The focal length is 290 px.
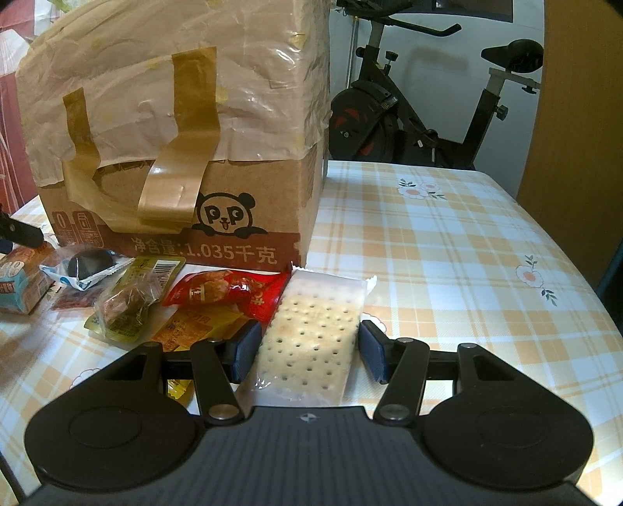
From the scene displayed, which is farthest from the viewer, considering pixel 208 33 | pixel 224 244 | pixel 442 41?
pixel 442 41

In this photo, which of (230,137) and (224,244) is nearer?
(230,137)

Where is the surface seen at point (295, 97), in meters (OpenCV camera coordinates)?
(-0.007, -0.085, 0.138)

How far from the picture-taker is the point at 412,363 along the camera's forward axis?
0.08 meters

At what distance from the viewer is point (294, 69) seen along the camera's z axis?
12.9cm

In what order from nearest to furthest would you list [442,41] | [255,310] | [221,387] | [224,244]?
[221,387]
[255,310]
[224,244]
[442,41]

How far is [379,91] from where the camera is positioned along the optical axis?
42.12 inches

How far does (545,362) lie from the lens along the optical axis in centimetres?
13.2

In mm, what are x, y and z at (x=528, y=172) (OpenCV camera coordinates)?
(494, -191, 494)

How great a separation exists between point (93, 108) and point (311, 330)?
0.681ft

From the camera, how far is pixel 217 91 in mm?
136

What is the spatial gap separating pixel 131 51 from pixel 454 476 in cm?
22.9

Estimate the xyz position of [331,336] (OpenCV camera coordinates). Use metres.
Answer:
(0.011, 0.036, 0.128)

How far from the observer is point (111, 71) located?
0.418ft

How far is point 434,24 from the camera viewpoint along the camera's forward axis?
921 millimetres

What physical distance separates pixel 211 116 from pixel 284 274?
11.5cm

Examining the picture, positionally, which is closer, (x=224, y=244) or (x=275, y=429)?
(x=275, y=429)

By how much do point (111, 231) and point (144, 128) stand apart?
0.366 feet

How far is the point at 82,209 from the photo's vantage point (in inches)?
8.02

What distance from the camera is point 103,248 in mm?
228

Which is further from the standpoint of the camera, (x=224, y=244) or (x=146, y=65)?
(x=224, y=244)

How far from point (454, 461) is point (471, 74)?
1.38 m

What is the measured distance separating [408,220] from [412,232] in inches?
0.83
